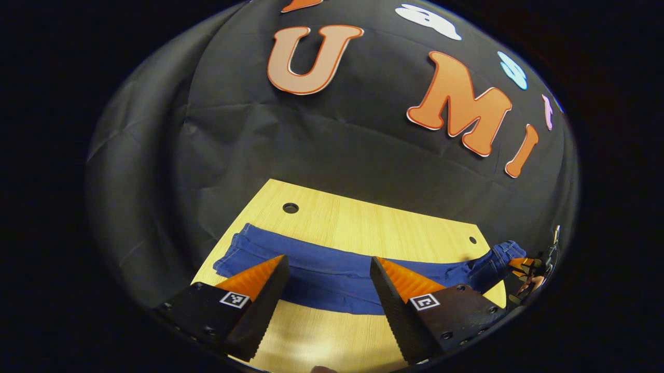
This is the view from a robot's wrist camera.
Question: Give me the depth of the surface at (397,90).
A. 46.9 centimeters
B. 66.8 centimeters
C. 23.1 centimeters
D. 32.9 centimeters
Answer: D.

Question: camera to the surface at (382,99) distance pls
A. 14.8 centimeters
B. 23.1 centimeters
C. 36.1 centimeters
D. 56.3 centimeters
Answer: C.

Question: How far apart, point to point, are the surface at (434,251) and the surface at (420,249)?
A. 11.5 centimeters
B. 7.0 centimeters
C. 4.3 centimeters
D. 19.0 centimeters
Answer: B.

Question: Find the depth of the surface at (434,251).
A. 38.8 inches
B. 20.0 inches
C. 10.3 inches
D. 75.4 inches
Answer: B.

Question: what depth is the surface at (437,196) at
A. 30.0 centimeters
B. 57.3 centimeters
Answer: B.

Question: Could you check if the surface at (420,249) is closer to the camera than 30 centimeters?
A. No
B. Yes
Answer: A.

